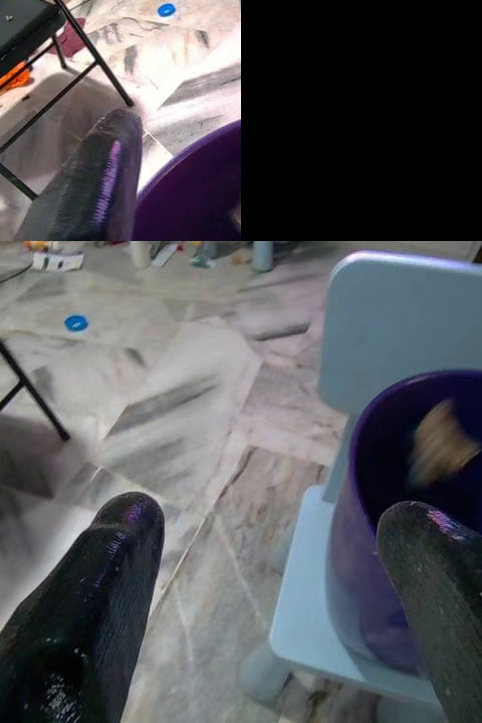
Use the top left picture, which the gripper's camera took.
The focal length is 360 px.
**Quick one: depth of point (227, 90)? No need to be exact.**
1.05 m

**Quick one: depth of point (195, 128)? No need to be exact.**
1.01 m

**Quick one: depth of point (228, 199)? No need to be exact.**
0.29 m

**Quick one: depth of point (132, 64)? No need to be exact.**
1.31 m

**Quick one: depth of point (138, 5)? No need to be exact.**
1.55 m

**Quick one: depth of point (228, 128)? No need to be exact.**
0.25 m

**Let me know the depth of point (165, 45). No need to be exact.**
1.31 m

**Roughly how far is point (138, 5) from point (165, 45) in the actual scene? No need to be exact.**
0.34 m

